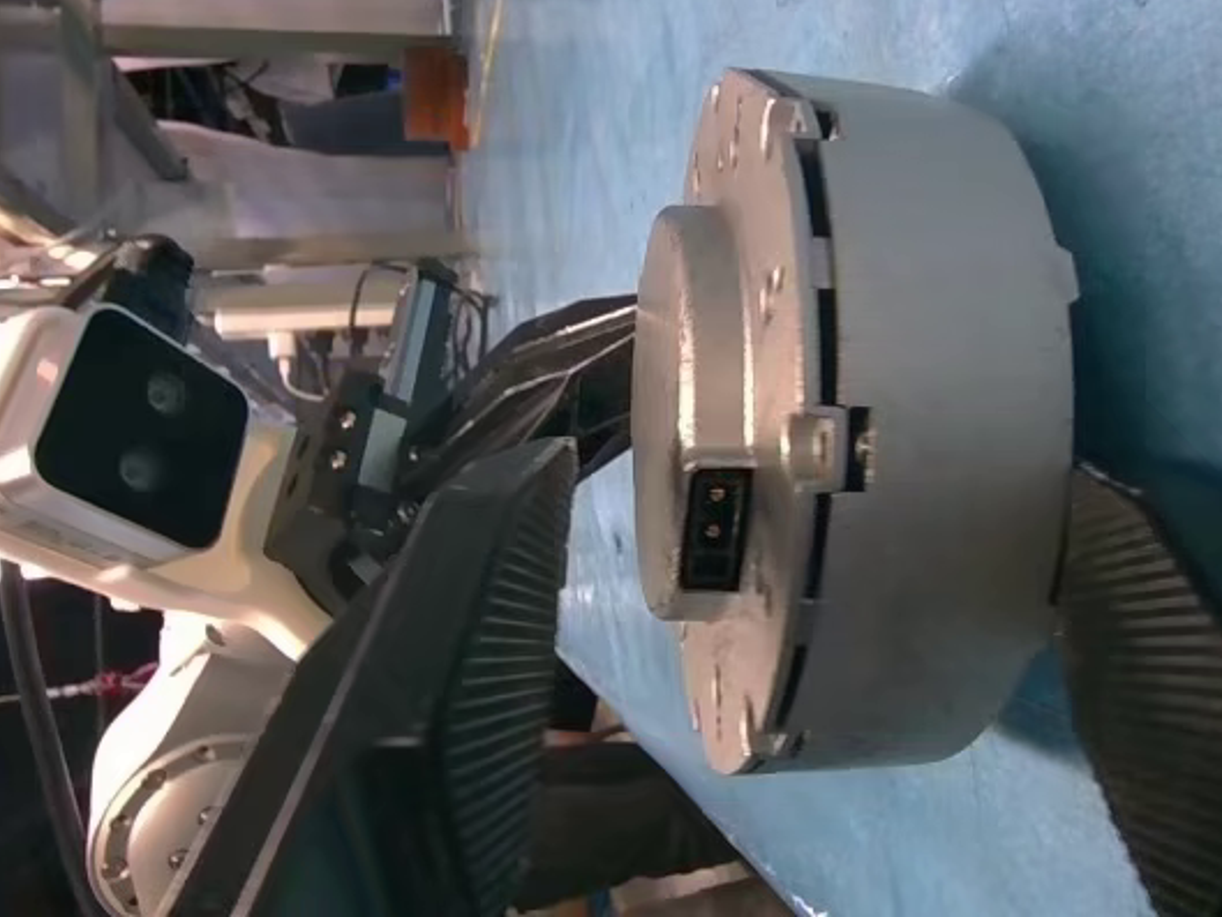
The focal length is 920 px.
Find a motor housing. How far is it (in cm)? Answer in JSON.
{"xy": [948, 386], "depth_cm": 8.6}
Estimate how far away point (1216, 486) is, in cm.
8.9
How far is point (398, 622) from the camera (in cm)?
6.9
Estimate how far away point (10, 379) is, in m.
0.167
